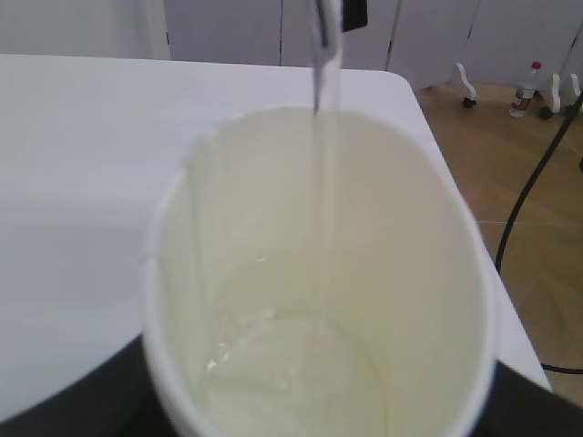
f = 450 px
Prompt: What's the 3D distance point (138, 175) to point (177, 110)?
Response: 10.0 cm

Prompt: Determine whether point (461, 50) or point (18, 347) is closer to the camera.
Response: point (18, 347)

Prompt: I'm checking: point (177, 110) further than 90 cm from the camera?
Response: nope

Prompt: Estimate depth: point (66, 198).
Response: 31.0 cm

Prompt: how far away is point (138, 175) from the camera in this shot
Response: 33.5 cm

